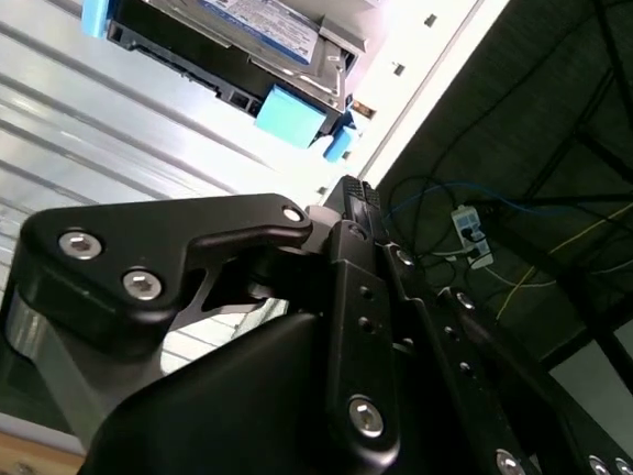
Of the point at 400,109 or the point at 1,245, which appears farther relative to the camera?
the point at 1,245

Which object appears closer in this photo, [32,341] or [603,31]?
[32,341]

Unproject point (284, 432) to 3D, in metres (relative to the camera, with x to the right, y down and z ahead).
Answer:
(-0.005, 0.029, 0.065)

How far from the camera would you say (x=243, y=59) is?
0.590ft

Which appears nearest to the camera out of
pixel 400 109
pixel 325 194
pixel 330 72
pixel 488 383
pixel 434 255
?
pixel 488 383

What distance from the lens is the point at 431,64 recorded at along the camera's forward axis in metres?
0.324

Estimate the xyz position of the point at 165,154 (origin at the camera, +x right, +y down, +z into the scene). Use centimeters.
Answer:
(-13.0, -7.1, 37.5)

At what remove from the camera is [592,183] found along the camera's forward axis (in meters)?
1.230

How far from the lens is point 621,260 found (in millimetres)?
1398

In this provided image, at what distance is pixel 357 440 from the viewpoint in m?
0.060

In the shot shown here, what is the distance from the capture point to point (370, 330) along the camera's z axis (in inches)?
3.35

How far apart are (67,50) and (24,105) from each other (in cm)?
6.5

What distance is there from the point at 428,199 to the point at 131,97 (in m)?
1.086

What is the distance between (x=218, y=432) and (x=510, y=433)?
0.050 meters

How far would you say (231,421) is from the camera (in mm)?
62

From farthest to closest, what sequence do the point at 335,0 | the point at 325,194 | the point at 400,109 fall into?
the point at 325,194
the point at 400,109
the point at 335,0

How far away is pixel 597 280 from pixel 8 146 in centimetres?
164.5

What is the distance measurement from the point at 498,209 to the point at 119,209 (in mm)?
1368

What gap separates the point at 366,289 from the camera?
0.315 feet

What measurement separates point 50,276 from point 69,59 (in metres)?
0.336

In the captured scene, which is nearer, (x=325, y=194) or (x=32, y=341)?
(x=32, y=341)

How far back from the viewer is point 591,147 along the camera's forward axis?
1.086 m

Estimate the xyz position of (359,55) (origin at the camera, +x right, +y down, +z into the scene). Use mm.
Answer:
(28, -118, 280)
